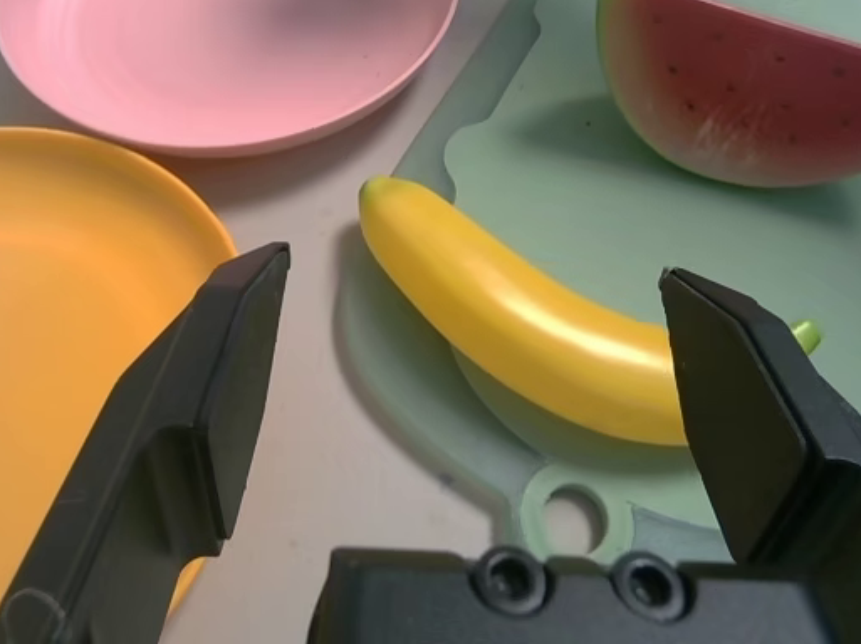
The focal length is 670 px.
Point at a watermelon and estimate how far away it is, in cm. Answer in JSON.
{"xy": [744, 98], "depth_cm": 23.3}
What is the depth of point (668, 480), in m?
0.208
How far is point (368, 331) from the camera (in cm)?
23.5
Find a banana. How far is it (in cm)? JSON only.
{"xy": [586, 363], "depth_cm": 19.2}
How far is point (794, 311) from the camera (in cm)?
23.9
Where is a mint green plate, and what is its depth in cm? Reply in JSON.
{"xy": [553, 173], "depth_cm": 26.8}
